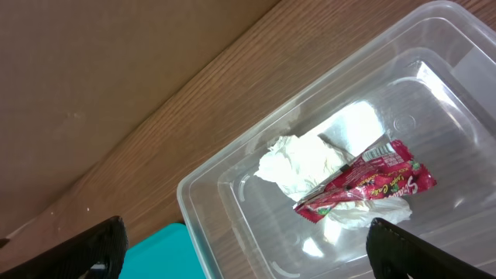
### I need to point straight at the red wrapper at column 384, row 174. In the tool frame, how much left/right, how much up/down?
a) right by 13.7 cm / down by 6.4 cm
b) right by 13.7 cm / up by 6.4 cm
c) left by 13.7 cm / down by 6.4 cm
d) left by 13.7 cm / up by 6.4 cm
a

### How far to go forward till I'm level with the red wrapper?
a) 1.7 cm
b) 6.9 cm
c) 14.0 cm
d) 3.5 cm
c

